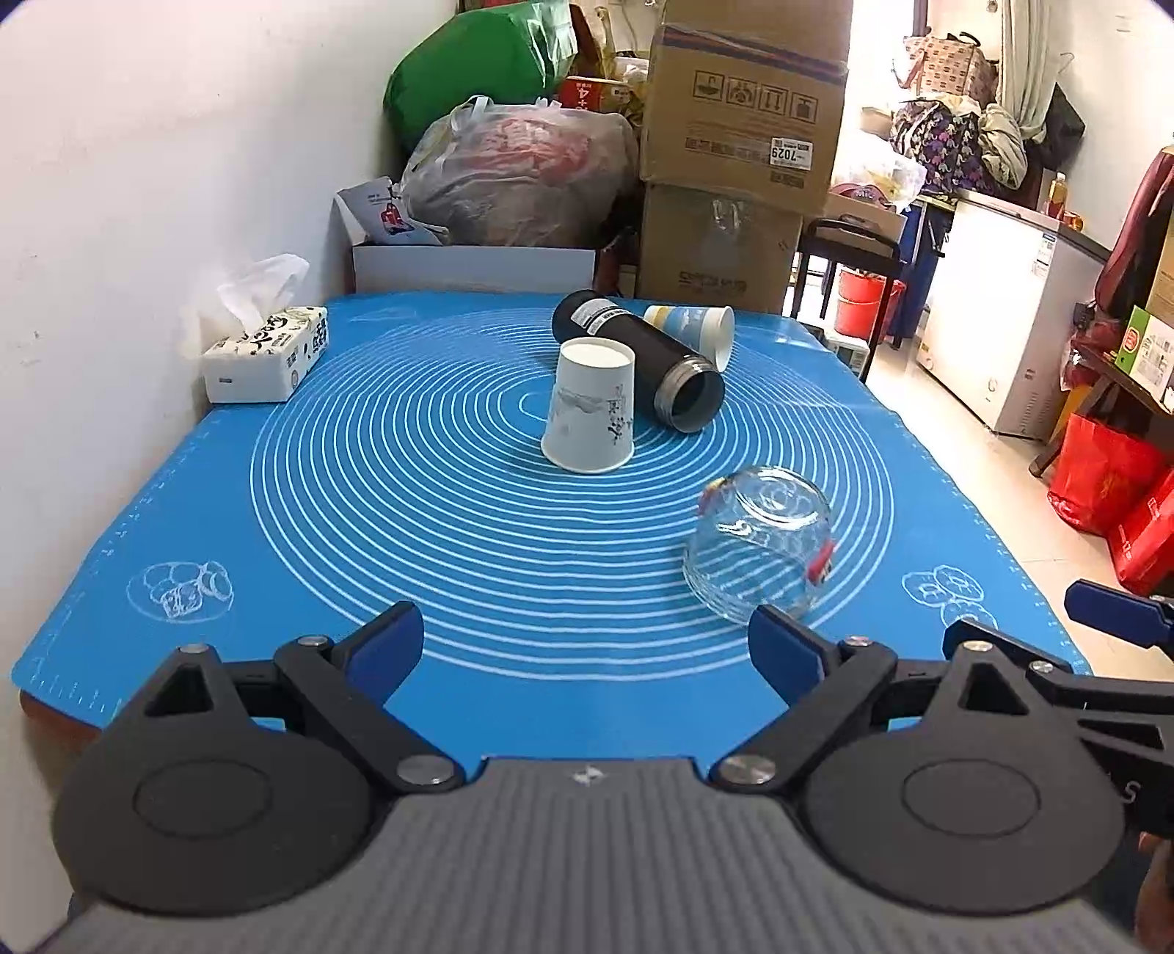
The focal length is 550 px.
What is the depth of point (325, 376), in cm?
48.6
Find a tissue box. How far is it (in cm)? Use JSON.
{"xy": [250, 369], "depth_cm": 41.0}
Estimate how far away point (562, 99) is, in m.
0.957
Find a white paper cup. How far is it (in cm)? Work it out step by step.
Position in the image: (588, 422)
Edges: (550, 404), (633, 406)
Span in the image = sqrt((633 - 550)^2 + (406 - 404)^2) = 83 px
Physical span ≈ 5.7 cm
Depth = focal length * physical span / span in the image = 550 * 5.7 / 83 = 37.8 cm
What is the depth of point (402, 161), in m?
0.891
